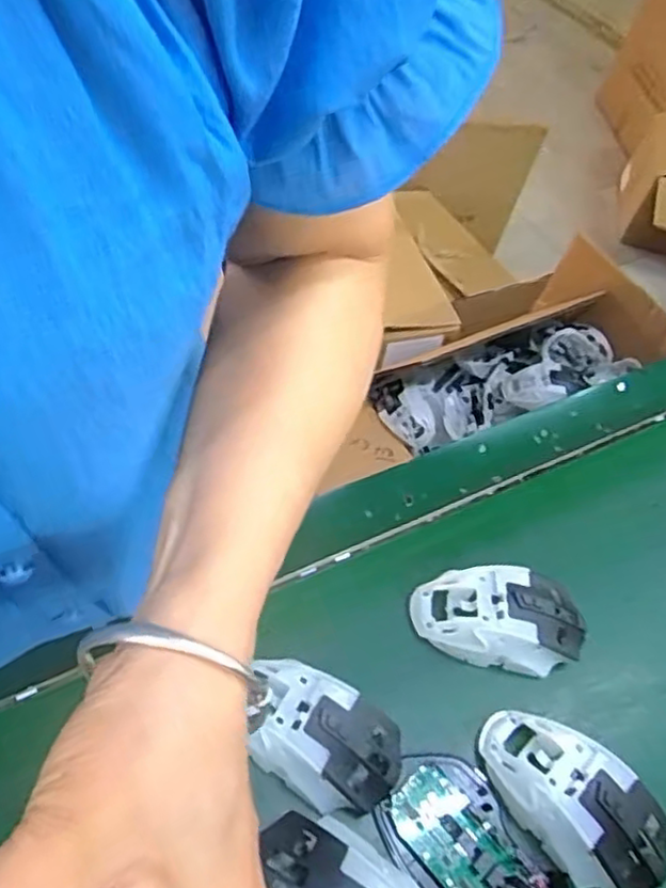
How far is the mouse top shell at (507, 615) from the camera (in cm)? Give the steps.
Opposite edges: (407, 598), (586, 633)
Physical size ≈ 12.6 cm
Size in the image = √((586 - 407)² + (633 - 598)²) = 182 px
Focal length ≈ 700 px
Depth = focal length · physical size / size in the image = 700 · 12.6 / 182 = 48.5 cm
